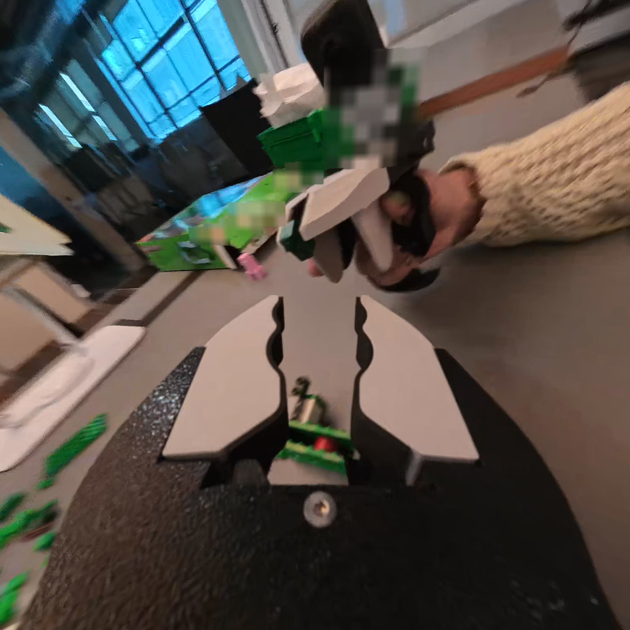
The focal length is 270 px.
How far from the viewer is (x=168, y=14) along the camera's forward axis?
366.5 cm

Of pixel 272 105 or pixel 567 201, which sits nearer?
pixel 567 201

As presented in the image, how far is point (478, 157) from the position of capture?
8.86 inches

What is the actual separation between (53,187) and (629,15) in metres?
5.635

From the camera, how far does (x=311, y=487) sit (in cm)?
5.2

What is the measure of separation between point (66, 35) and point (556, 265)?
6.106 meters

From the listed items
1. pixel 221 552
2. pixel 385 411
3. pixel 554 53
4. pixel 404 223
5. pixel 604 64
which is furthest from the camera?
pixel 604 64

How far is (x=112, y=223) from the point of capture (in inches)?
132.22

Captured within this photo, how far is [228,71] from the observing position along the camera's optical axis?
3942mm

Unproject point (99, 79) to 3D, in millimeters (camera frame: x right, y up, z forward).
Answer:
(-3122, 3401, 4067)

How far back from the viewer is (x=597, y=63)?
2333 millimetres

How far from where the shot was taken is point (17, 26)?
11.009ft

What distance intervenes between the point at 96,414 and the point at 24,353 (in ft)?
12.112

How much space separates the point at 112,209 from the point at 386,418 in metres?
4.360

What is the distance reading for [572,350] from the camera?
0.173m

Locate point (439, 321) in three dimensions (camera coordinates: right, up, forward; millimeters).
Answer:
(105, -6, 230)

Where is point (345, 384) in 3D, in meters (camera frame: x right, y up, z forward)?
(0.025, -0.058, 0.223)

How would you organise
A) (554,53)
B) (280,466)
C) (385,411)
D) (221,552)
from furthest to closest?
(554,53)
(280,466)
(385,411)
(221,552)

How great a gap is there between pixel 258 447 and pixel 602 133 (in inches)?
11.56

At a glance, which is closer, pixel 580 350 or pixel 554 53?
pixel 580 350

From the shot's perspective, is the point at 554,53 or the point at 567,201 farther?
the point at 554,53

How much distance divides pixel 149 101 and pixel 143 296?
544.3 centimetres

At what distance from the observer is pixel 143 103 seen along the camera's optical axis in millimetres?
4341
